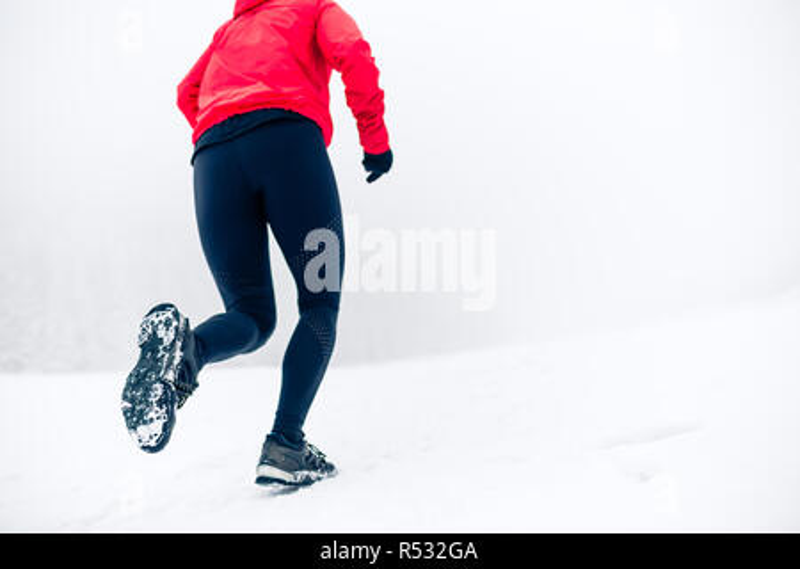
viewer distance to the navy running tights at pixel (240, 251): 1.7 m
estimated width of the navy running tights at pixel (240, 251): 0.3 m
